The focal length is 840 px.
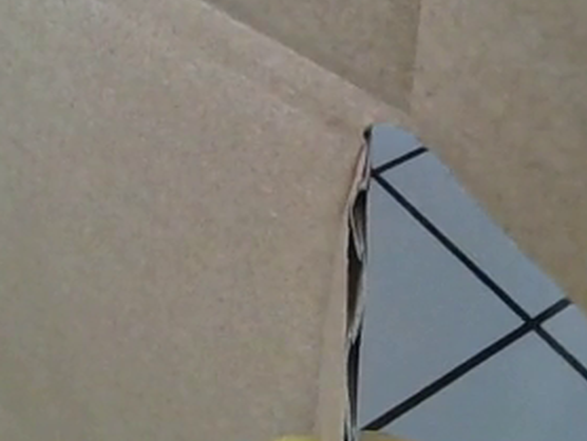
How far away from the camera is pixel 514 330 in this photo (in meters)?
0.319

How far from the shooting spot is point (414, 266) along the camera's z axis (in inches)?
13.35

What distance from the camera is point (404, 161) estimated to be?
0.382m

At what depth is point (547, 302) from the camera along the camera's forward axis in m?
0.328

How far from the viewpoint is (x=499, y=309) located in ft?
1.069

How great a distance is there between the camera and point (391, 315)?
1.056 feet
